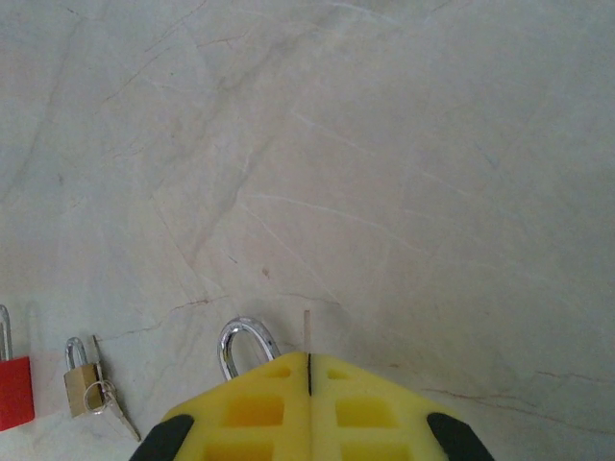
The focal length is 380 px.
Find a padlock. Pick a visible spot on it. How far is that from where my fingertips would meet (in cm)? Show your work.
Where the fingertips would meet: at (309, 374), depth ≈ 9.3 cm
Padlock: at (84, 393), depth ≈ 19.9 cm
Ahead = object depth − fingertip depth = 19.9 − 9.3 = 10.6 cm
Right of the fingertips ≈ -11.8 cm
Down from the fingertips ≈ 5.1 cm
Distance = √(ahead² + right² + down²) = √(10.6² + (-11.8)² + 5.1²) = 16.7 cm
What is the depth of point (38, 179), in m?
0.257
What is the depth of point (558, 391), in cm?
8.1
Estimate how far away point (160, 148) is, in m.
0.168
